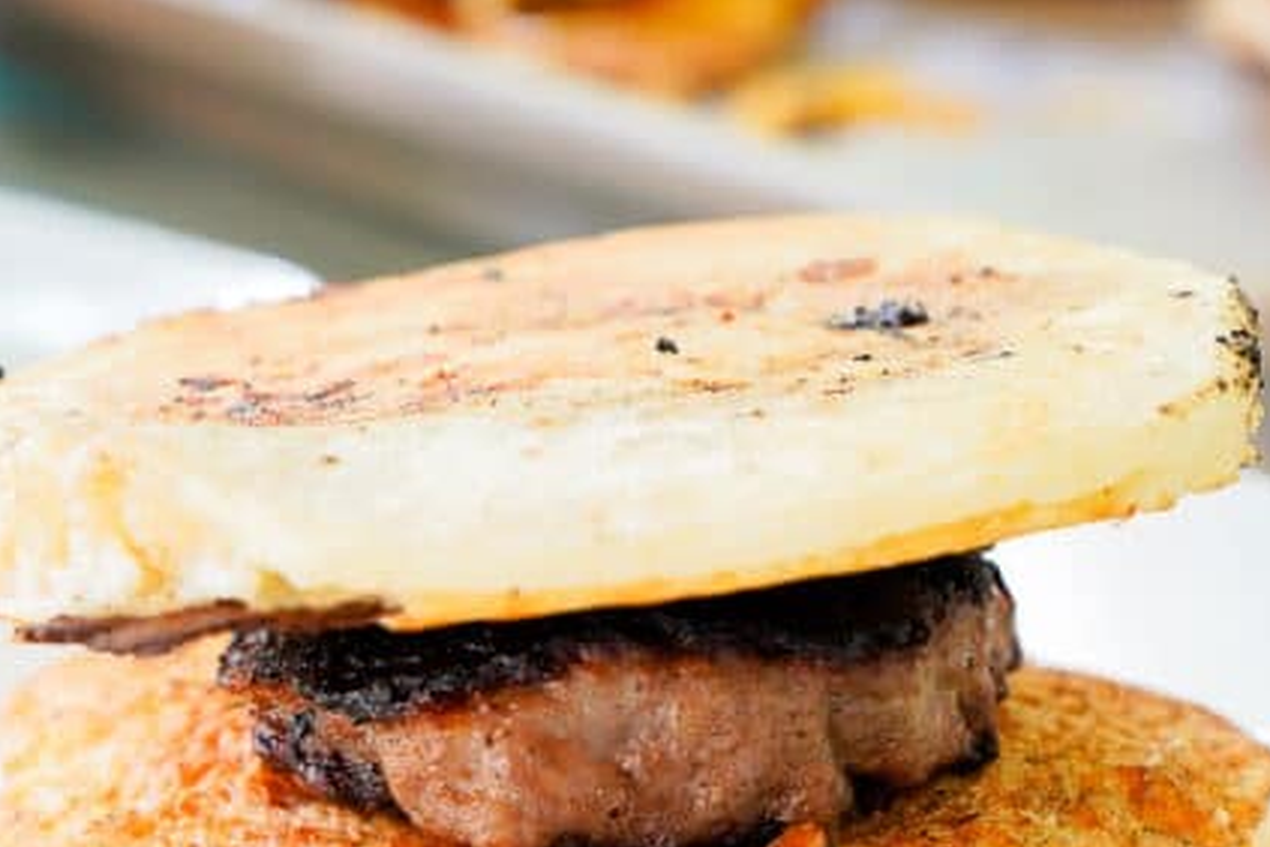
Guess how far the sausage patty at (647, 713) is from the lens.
36.2 cm
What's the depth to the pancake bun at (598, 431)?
34.0 cm
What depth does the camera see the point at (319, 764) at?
37.4 cm
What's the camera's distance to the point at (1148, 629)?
46.0 cm
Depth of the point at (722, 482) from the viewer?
33.4 cm
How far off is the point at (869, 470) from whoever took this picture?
33.7 cm
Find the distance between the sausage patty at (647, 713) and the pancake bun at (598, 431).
3.0 cm
